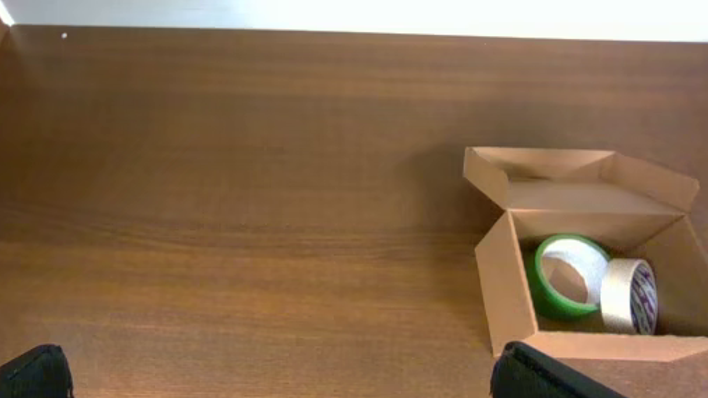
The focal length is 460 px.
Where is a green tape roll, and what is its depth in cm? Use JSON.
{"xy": [573, 249], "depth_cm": 52.2}
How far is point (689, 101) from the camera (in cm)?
68.9
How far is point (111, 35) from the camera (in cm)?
78.1
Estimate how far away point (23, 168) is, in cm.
64.2
